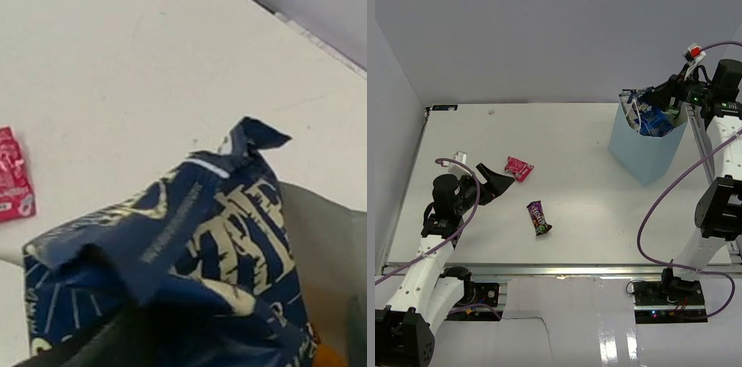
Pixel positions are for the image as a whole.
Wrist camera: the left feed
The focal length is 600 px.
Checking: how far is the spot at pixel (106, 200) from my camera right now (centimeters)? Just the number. 59.1
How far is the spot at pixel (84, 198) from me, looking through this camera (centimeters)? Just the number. 59.9
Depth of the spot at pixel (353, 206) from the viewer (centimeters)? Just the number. 51.7
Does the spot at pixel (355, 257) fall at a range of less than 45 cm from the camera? Yep
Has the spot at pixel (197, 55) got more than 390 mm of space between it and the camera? Yep
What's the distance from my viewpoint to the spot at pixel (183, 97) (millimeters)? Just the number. 641
